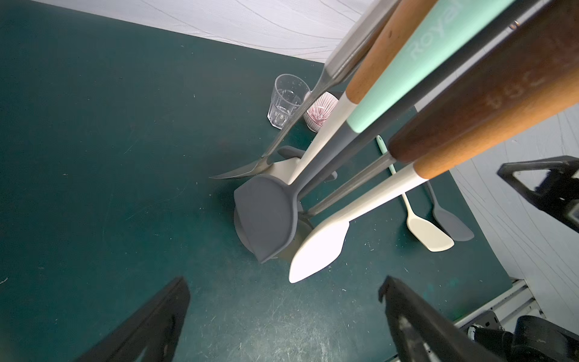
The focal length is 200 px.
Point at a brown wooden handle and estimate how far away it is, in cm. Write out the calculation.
Location: (519, 67)
Edges: (474, 65), (510, 109)
Span in the image = √((510 − 474)² + (109 − 65)²) = 57 px
Real span ≈ 2.0 cm
Distance = focal length × real span / span in the image = 200 × 2.0 / 57 = 7.0 cm
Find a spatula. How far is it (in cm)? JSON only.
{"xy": [322, 248], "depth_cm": 24.5}
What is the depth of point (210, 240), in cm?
33.4
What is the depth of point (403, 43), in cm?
9.4
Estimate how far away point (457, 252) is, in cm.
52.0
